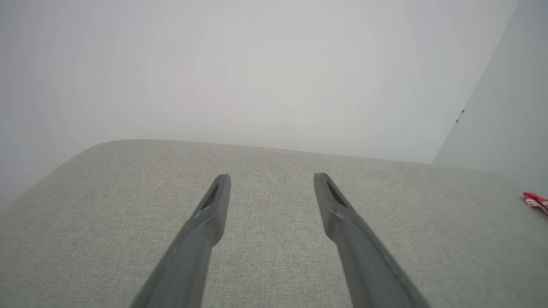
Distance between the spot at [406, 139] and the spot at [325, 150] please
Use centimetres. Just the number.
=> 28.4
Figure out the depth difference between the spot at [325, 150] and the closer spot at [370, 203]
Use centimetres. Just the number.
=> 35.2
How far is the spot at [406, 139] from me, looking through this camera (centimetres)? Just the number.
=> 70.2
